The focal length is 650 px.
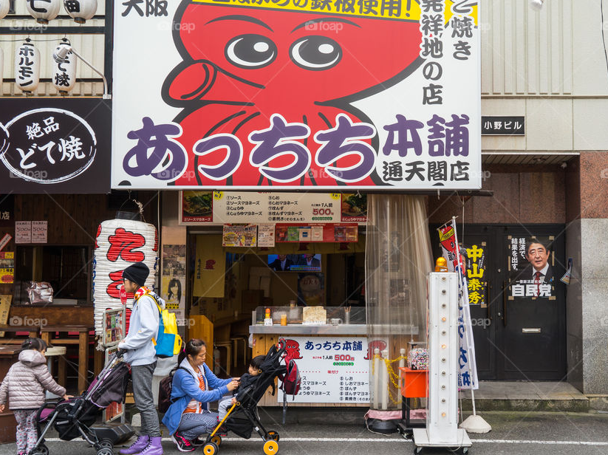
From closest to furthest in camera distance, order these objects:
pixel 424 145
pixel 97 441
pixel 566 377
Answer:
1. pixel 97 441
2. pixel 424 145
3. pixel 566 377

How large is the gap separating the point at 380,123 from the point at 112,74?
3.79 m

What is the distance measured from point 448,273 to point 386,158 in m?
2.01

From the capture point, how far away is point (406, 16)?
8988 mm

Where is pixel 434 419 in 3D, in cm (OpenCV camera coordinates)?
(151, 223, 758)

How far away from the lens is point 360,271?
488 inches

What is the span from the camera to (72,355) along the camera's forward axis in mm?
10947

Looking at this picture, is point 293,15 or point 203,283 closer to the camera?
point 293,15

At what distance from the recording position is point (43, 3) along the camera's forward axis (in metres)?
8.98

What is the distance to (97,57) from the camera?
10.7 m

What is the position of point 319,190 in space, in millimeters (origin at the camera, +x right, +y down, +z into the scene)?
(212, -510, 8883)

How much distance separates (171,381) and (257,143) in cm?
330

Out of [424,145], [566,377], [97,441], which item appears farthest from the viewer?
[566,377]

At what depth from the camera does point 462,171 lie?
8.71 meters

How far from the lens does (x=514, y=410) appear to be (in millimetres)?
9801

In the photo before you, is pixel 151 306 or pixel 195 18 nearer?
pixel 151 306

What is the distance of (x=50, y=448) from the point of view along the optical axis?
25.8 feet

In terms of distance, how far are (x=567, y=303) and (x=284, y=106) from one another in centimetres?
588

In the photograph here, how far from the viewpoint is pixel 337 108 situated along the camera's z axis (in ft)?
29.1

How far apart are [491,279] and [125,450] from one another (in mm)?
6637

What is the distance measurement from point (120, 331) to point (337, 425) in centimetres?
328

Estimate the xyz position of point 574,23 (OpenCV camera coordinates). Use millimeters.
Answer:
(4307, -3255, 10287)

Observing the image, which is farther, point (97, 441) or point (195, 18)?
point (195, 18)
